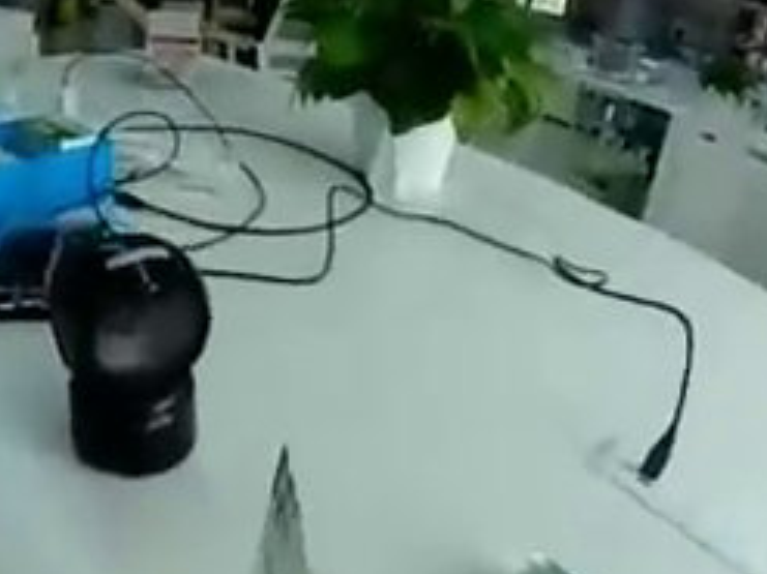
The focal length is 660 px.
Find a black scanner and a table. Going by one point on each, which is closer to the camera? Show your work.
Black scanner: pixel (128, 342), depth: about 34.6 cm
Table: pixel (476, 383), depth: about 51.7 cm
Comparison: 34.6 < 51.7
Answer: black scanner
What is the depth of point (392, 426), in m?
0.459
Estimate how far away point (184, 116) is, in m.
1.072
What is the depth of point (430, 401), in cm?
49.0
